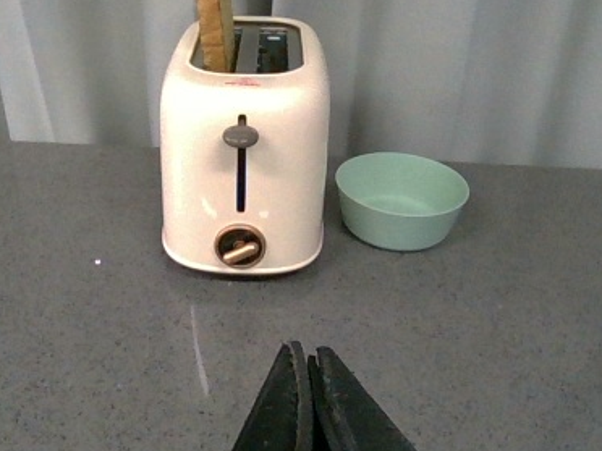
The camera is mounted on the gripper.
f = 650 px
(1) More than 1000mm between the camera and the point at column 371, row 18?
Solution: No.
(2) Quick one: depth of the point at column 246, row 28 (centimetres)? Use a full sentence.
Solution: From where the picture was taken, the point at column 246, row 28 is about 61.0cm away.
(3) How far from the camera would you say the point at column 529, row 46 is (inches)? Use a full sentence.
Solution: The estimated depth of the point at column 529, row 46 from the camera is 27.5in.
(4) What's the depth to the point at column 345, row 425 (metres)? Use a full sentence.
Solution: The range from the camera to the point at column 345, row 425 is 0.079m.
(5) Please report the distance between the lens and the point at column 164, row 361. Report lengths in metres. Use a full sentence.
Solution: From where the picture was taken, the point at column 164, row 361 is about 0.444m away.
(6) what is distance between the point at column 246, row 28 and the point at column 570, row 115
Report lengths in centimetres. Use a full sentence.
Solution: The segment joining the point at column 246, row 28 and the point at column 570, row 115 has a length of 37.7cm.
